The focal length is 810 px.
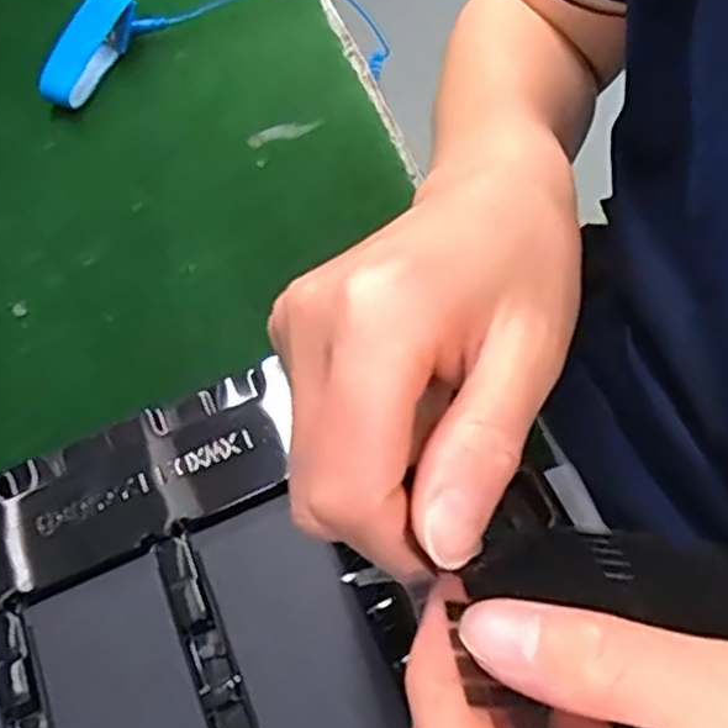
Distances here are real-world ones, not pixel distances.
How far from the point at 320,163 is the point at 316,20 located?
0.383ft

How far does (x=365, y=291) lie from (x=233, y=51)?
0.349 metres

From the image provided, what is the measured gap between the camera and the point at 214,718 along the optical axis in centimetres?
28.4

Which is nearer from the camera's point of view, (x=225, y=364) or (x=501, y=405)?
(x=501, y=405)

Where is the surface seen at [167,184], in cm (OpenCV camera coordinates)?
(-10.3, -9.5, 41.9)

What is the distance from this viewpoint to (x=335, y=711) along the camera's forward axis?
28.6cm

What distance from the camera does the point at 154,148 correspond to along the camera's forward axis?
43.0 centimetres

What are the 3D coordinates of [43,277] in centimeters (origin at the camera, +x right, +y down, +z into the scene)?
(-15.6, -4.3, 39.5)

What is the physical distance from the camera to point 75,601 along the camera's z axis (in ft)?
0.977

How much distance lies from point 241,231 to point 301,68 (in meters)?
0.127

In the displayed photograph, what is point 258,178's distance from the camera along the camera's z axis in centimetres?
42.0

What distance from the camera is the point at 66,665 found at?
290 mm

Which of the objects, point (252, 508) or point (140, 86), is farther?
point (140, 86)

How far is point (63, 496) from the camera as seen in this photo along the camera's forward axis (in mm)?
309

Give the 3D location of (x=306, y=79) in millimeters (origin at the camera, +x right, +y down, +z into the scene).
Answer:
(-33, -166, 459)

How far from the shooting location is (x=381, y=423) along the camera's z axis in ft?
0.562

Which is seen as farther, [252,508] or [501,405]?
[252,508]

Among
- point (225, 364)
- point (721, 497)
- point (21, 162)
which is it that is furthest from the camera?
point (21, 162)

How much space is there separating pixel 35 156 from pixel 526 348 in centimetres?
34.2

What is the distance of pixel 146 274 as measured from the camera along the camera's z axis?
39.3 cm

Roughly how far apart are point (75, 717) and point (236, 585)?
6.6cm

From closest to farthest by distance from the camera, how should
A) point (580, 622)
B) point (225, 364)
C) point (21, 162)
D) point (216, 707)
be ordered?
point (580, 622) < point (216, 707) < point (225, 364) < point (21, 162)

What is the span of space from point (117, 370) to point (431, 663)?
24.1 cm
